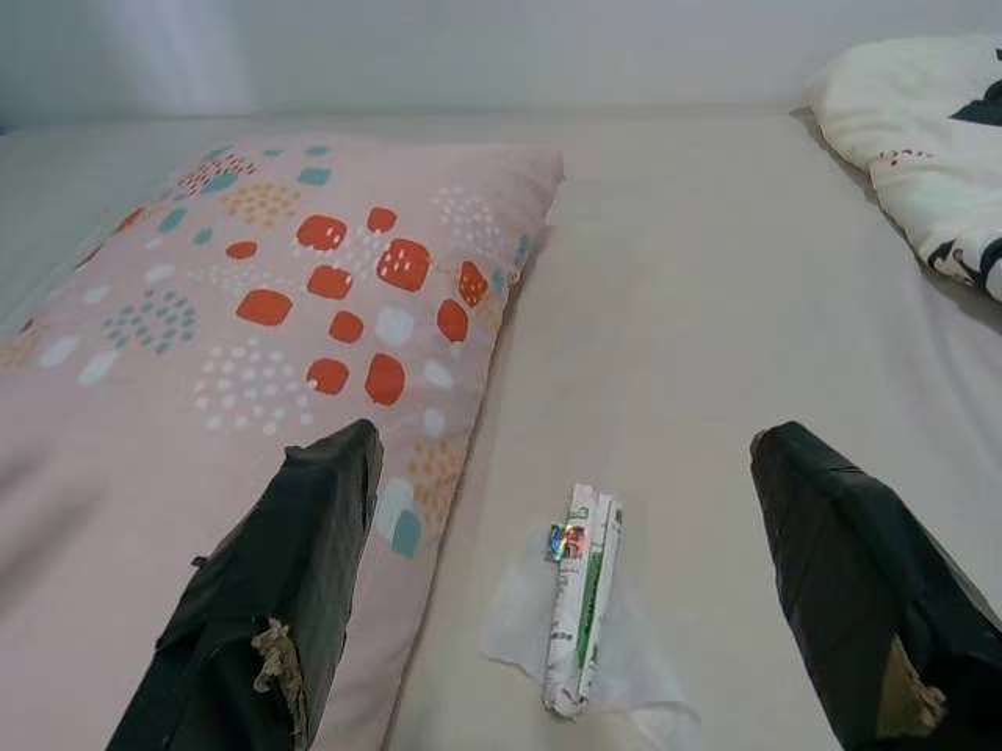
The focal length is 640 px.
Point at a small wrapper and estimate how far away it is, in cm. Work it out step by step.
Pixel: (580, 598)
Edges: (552, 711), (593, 488)
Apparent size = √((593 − 552)² + (711 − 488)²) = 227 px
Actual size ≈ 14.4 cm
Distance from the camera = focal length × actual size ÷ apparent size = 640 × 14.4 ÷ 227 = 40.6 cm
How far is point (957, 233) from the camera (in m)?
0.55
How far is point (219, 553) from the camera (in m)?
0.07
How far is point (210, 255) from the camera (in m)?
0.41
